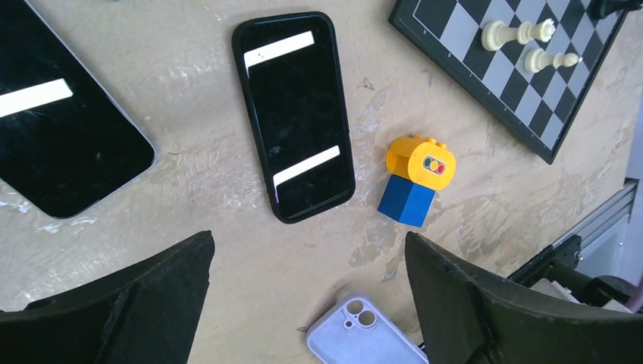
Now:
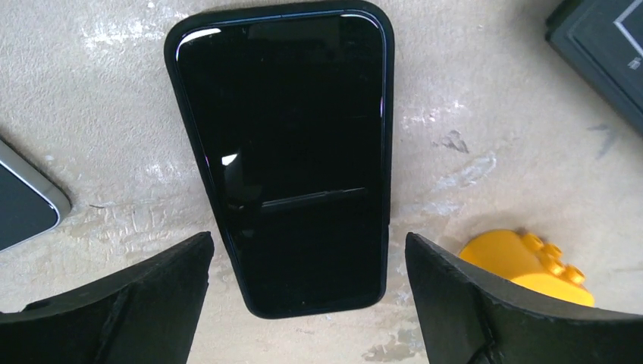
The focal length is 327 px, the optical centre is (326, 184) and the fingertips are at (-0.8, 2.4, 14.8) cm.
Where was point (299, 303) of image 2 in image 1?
[308, 206]
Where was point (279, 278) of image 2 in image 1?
[295, 185]
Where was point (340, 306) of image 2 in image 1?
[331, 204]
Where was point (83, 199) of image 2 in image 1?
[164, 149]
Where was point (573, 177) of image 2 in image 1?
[423, 99]
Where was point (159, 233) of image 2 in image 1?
[213, 170]
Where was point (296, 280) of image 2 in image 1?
[305, 185]
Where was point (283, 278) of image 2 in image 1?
[297, 185]
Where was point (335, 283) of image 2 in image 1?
[327, 184]
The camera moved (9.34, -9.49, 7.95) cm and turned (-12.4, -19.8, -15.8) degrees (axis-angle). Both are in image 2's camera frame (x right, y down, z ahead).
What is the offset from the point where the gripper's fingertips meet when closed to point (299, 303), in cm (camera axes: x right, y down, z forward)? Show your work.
Same point in image 1: (308, 206)
Lens distortion: small
With the camera's turn undone = (308, 206) rotated by (12.4, 19.8, 15.8) degrees = (428, 145)
Disparity in y = 145 - 303 = -158 px
Pixels from centre = 145 - 184 = -39 px
Depth = (focal length · move down - pixels from centre · move ahead) / disparity = (327 · (-9.49) - (-39) · 7.95) / (-158) = (-3103.23 - (-310.05)) / (-158) = -2793.18 / (-158) = 17.7 cm
Right of the camera = (x - centre x) · depth / focal length = (299 - 326) · 17.7 / 327 = -1.5 cm
Down from the camera = (y - centre y) · depth / focal length = (303 - 184) · 17.7 / 327 = 6.4 cm
Offset = (right, down, depth) - fingertips = (-1.5, 6.4, 17.7) - (-0.8, 2.4, 14.8) = (-0.7, 4.0, 2.9) cm
Between the fingers? no
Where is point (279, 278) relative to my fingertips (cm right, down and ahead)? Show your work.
Same point in image 1: (295, 185)
Lens distortion: small
With the camera's turn undone = (295, 185) rotated by (12.4, 19.8, 15.8) degrees = (421, 120)
Disparity in y = 120 - 278 = -158 px
Pixels from centre = 120 - 184 = -64 px
Depth = (focal length · move down - pixels from centre · move ahead) / disparity = (327 · (-9.49) - (-64) · 7.95) / (-158) = (-3103.23 - (-508.8)) / (-158) = -2594.43 / (-158) = 16.4 cm
Right of the camera = (x - centre x) · depth / focal length = (279 - 326) · 16.4 / 327 = -2.4 cm
Down from the camera = (y - centre y) · depth / focal length = (278 - 184) · 16.4 / 327 = 4.7 cm
Offset = (right, down, depth) - fingertips = (-2.4, 4.7, 16.4) - (-0.8, 2.4, 14.8) = (-1.6, 2.3, 1.6) cm
Between the fingers? no
